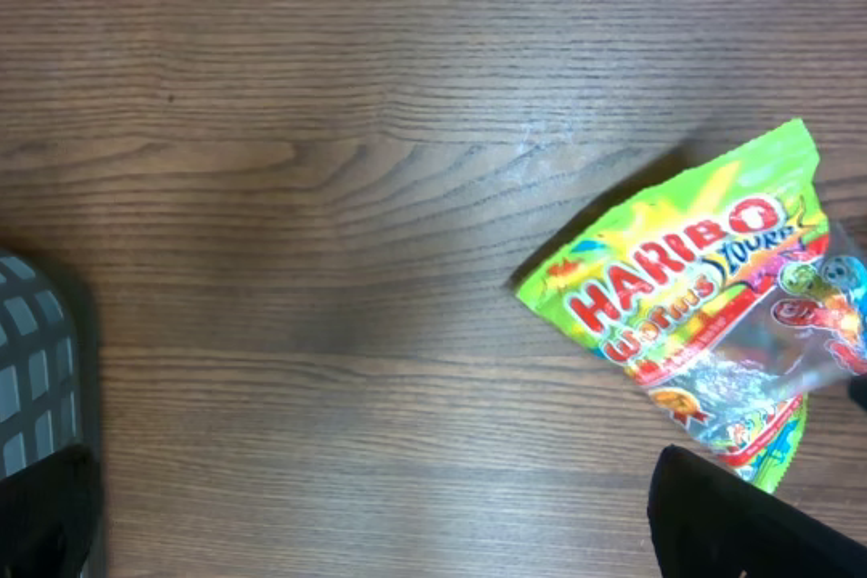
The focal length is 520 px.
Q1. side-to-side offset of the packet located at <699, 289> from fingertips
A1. Best guess: 16.9 centimeters right.

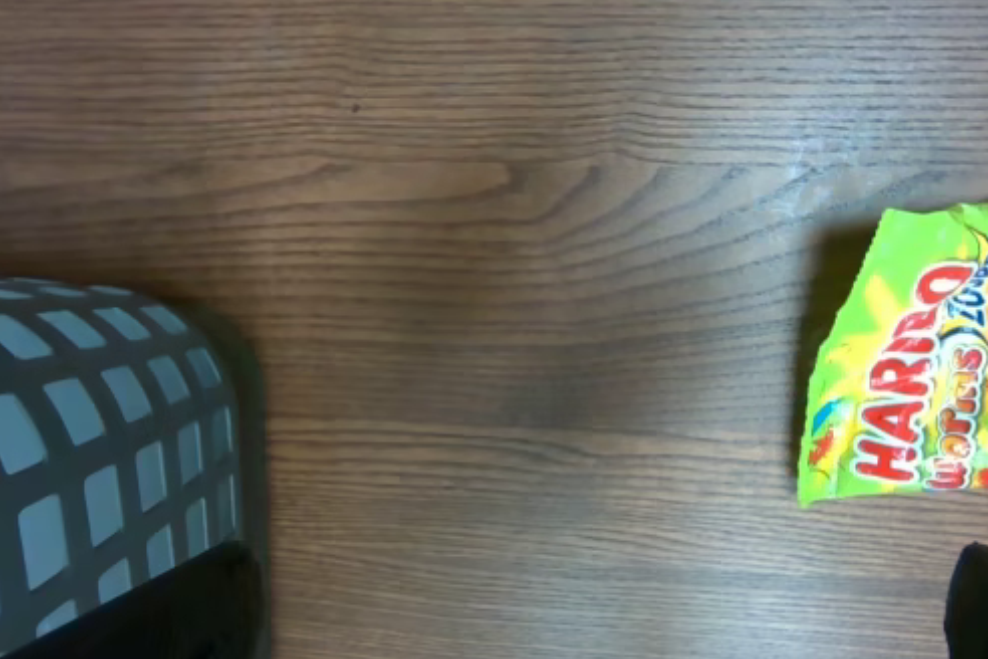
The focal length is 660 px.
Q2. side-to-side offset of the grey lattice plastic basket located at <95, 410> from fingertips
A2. Best guess: 15.4 centimeters left.

